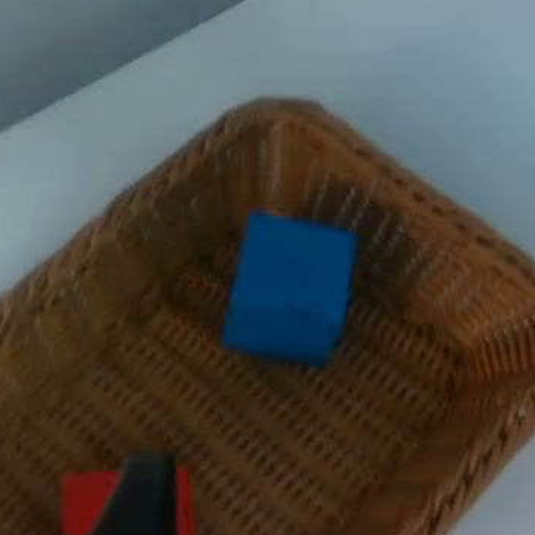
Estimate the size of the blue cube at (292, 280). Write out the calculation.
Actual span: about 6.3 cm
Endpoints: (277, 355), (304, 223)
Apparent span = sqrt((304 - 277)^2 + (355 - 223)^2) = 135 px
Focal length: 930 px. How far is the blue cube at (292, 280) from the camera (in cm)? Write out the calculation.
Distance from the camera = focal length * actual span / apparent span = 930 * 6.3 / 135 = 43.4 cm
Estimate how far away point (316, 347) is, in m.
0.417
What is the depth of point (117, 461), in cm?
41.7
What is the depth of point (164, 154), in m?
0.514
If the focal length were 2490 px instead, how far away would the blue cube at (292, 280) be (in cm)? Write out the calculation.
Distance from the camera = focal length * actual span / apparent span = 2490 * 6.3 / 135 = 116.2 cm
